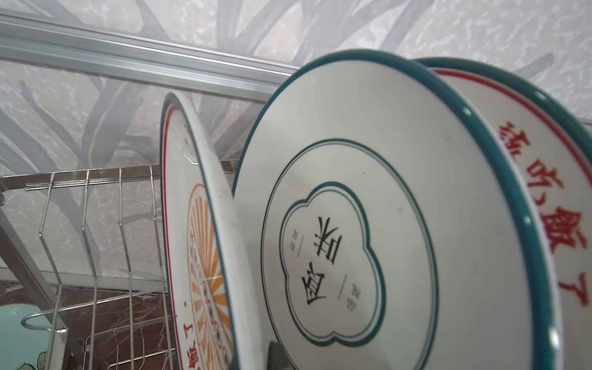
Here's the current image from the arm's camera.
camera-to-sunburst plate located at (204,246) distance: 6.0 inches.
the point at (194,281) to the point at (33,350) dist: 15.7 inches.
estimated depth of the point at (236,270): 2.7 inches.
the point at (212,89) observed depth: 10.9 inches.
